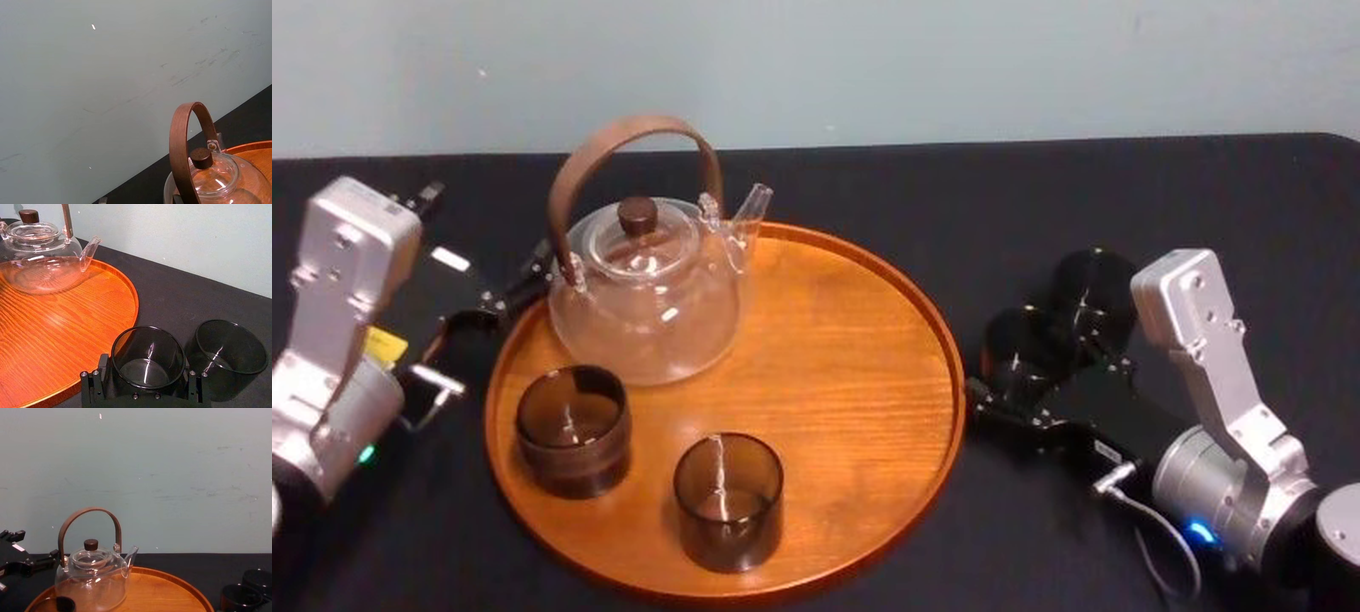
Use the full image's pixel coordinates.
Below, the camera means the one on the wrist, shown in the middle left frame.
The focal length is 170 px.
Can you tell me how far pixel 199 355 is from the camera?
0.544 feet

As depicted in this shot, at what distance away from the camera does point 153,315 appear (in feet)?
0.90

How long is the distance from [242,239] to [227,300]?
0.390 ft

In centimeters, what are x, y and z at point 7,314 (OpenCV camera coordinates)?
(-19.7, 0.9, 25.3)

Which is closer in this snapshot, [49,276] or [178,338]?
[178,338]

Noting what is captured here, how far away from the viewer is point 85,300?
290 millimetres

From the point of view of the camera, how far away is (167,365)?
0.18m

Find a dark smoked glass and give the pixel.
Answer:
(148, 352)

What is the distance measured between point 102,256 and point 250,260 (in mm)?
340

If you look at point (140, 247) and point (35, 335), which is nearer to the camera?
point (35, 335)

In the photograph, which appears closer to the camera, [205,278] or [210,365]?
[210,365]

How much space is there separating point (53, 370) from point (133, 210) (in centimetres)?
38.5

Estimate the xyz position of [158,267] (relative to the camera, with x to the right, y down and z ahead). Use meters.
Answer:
(0.053, -0.100, 0.410)

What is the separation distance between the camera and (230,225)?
31.7 centimetres

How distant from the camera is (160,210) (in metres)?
0.37

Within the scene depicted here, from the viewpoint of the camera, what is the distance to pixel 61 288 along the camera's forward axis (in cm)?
29.3

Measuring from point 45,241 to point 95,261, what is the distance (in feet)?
0.42

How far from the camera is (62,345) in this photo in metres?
0.22
